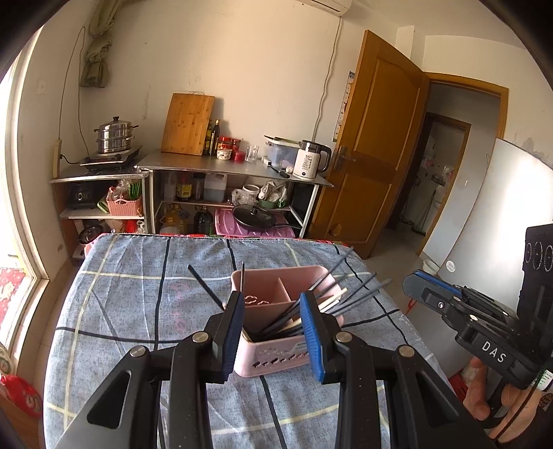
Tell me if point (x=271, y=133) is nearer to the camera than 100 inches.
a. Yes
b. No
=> a
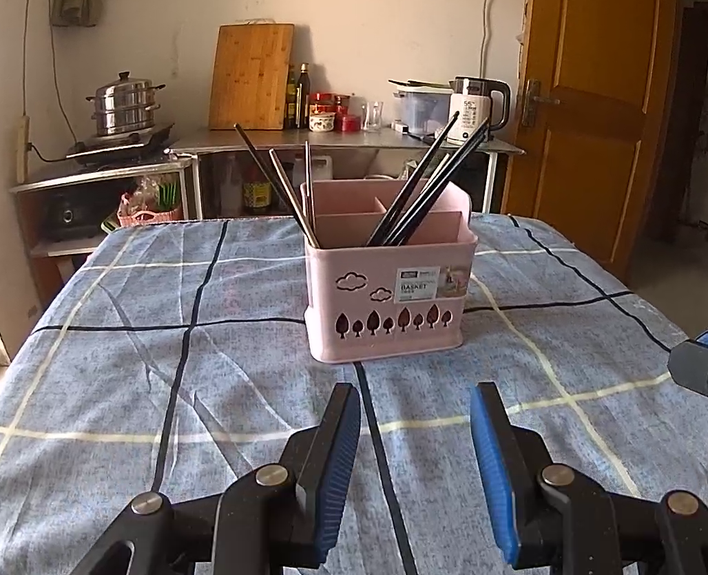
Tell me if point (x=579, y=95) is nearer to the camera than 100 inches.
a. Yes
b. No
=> a
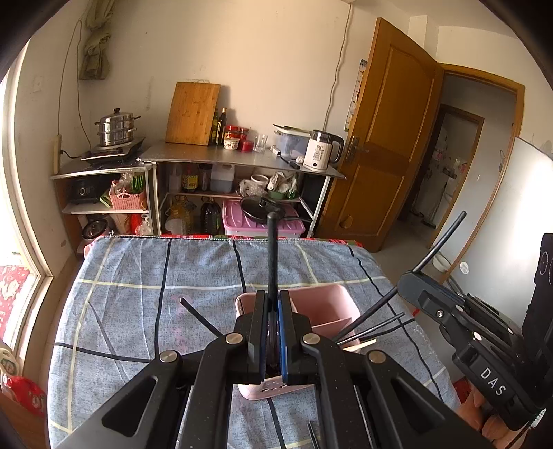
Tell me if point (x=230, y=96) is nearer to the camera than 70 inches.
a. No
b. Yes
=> b
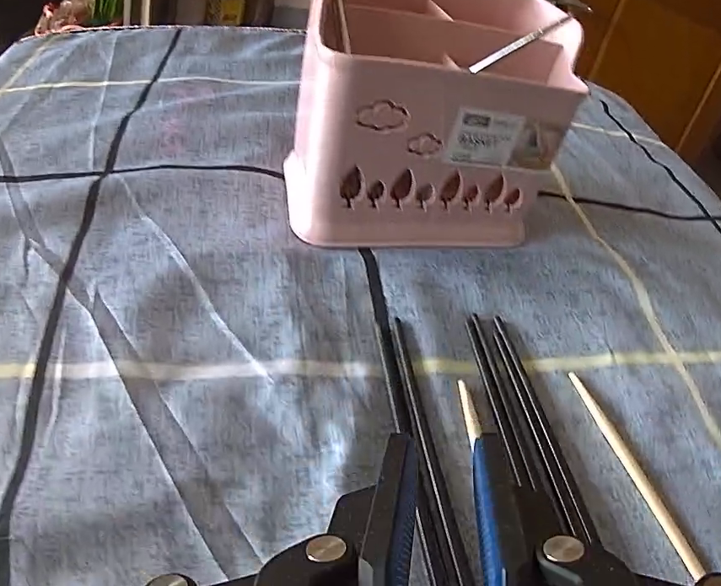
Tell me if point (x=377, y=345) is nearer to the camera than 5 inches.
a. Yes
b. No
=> b
